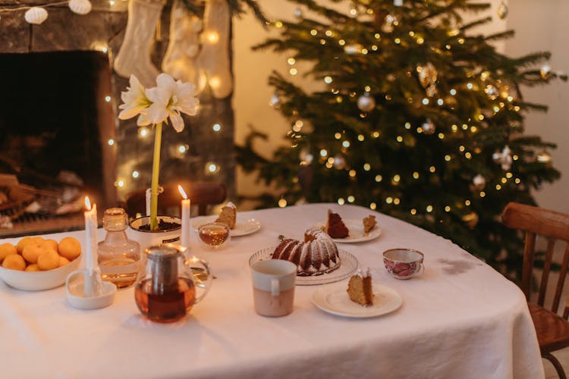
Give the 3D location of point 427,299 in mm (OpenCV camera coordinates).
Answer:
(293, 224, 1244)

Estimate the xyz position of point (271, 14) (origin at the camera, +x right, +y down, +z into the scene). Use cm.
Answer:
(-7, -96, 334)

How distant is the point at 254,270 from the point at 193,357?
23cm

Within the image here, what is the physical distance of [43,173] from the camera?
2986 mm

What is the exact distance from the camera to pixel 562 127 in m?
3.80

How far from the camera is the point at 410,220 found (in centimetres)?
235

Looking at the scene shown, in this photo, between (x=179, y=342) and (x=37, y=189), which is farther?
(x=37, y=189)

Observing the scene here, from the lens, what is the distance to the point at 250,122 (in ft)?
11.3

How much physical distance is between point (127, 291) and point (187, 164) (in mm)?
1795

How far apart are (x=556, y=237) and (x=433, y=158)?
1.12m

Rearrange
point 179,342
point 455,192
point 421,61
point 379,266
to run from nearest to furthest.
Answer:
point 179,342 → point 379,266 → point 421,61 → point 455,192

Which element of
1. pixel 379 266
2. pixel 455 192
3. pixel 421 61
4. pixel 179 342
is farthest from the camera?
pixel 455 192

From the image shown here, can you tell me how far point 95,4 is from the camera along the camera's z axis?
8.80 ft

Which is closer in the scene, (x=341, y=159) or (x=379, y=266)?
(x=379, y=266)

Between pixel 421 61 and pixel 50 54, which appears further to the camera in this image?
pixel 50 54

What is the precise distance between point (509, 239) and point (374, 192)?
2.42 feet

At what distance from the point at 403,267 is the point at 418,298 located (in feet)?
0.33

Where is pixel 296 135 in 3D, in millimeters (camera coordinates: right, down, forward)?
(53, -246, 2758)

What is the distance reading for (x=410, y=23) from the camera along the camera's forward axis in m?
2.67

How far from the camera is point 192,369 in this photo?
976 millimetres

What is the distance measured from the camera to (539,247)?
383cm

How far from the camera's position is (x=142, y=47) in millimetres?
2760

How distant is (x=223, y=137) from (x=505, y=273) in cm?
156
